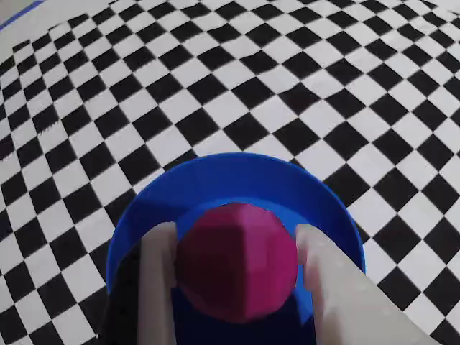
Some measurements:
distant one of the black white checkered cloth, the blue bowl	the black white checkered cloth
